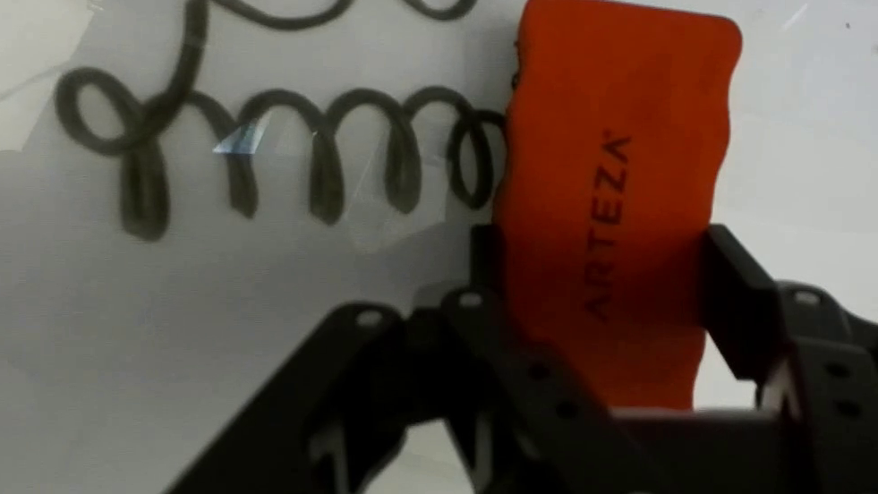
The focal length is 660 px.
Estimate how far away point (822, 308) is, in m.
0.122
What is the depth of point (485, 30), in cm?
18.7
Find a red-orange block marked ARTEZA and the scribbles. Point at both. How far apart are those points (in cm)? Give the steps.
Red-orange block marked ARTEZA: pixel (626, 73), depth: about 15.6 cm
Scribbles: pixel (327, 172), depth: about 17.2 cm
Offset across the image: about 7.8 cm
Depth offset = 17.2 - 15.6 = 1.6 cm
Distance = sqrt(offset across the image^2 + depth offset^2) = sqrt(7.8^2 + 1.6^2) = 8.0 cm
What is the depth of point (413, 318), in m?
0.127
